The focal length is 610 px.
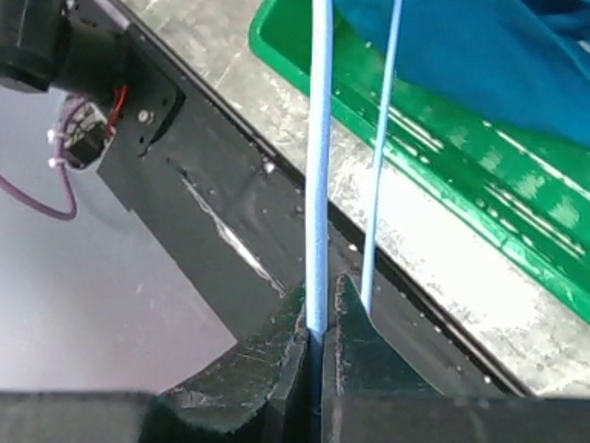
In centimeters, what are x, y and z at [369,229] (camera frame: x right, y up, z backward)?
(5.0, -0.5, -39.7)

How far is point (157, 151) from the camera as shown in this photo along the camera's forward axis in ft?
1.745

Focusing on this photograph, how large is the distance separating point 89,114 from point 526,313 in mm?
437

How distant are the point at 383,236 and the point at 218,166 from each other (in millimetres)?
158

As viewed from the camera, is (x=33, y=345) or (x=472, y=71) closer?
(x=472, y=71)

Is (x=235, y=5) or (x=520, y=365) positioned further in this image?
(x=235, y=5)

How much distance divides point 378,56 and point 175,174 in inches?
7.98

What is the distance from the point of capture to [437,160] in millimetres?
367

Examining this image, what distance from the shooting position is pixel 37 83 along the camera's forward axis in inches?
19.61

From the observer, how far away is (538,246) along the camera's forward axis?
0.999 feet

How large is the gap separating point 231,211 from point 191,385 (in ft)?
1.298

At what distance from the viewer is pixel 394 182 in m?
0.397

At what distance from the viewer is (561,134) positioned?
0.322 meters

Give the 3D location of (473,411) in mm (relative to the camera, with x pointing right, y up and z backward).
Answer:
(10, -10, -32)

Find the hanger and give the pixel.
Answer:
(317,74)

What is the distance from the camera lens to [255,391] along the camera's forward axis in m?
0.076

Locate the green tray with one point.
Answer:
[581,260]

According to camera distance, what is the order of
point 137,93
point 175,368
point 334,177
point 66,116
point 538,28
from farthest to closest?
point 66,116
point 137,93
point 175,368
point 334,177
point 538,28

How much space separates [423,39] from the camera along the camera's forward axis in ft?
1.122
